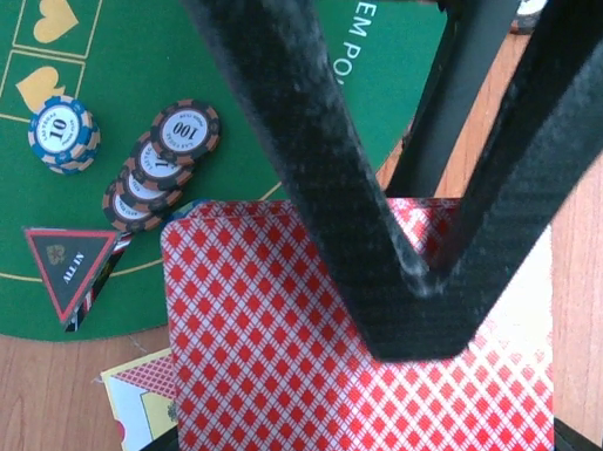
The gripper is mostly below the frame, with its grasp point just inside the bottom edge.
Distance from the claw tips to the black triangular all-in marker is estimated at 238 mm.
